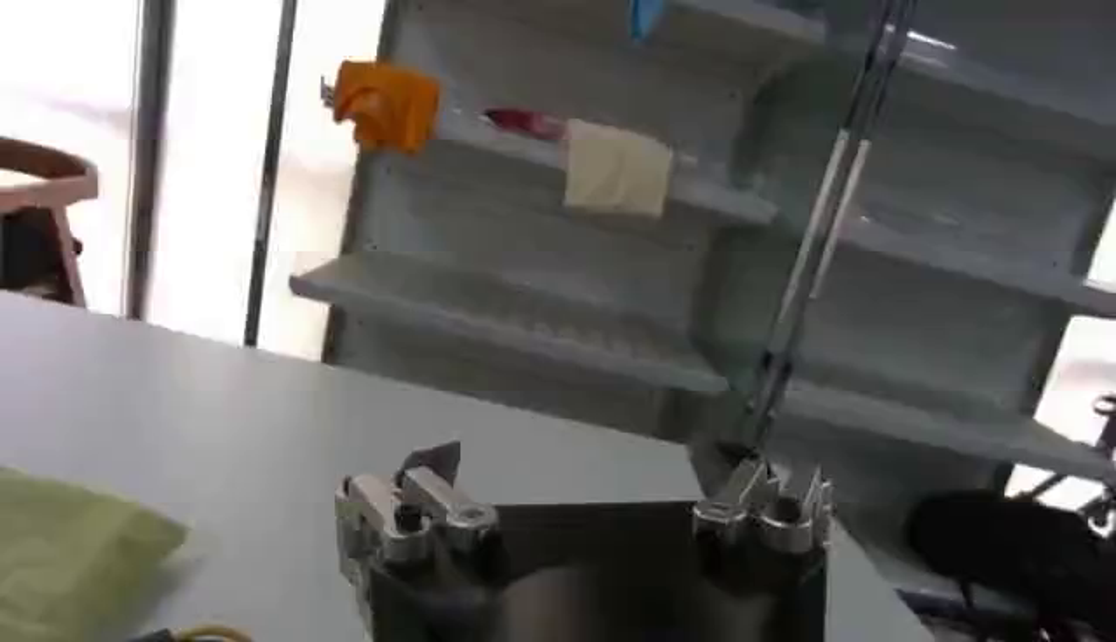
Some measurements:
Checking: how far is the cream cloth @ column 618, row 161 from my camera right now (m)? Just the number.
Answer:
1.09
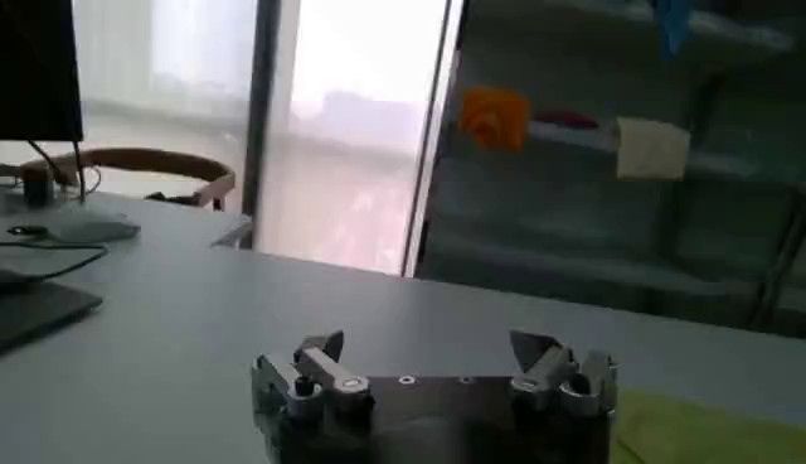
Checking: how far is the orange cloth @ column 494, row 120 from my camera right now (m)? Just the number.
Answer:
1.10
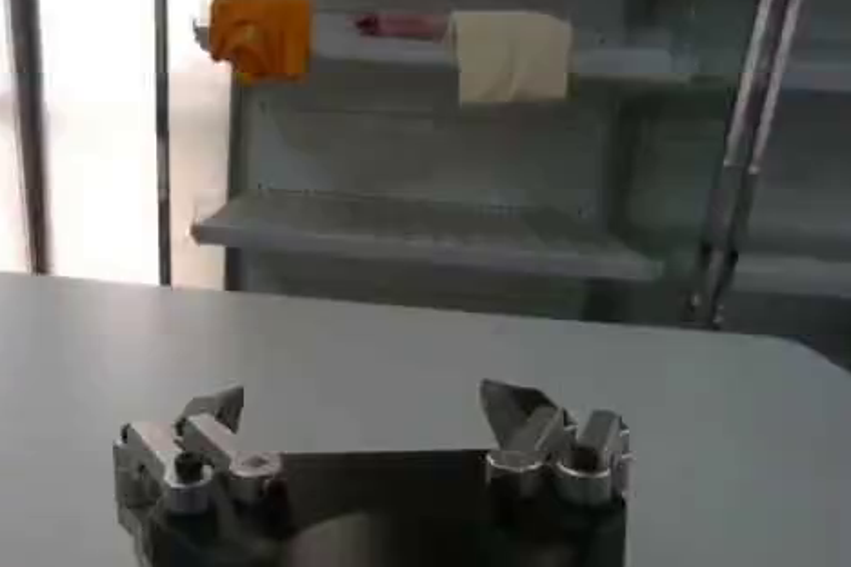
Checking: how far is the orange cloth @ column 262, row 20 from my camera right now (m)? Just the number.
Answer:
1.06
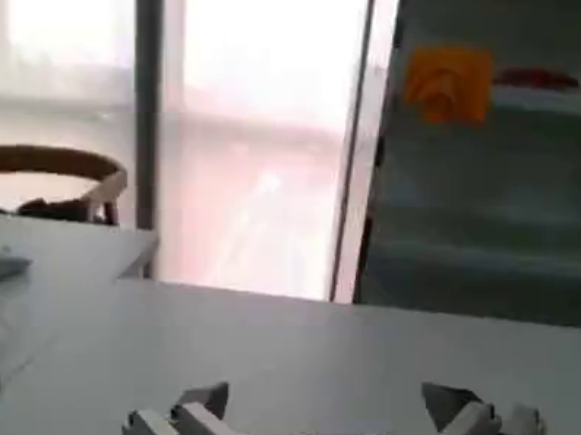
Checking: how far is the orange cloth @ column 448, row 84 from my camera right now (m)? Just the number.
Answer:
1.00
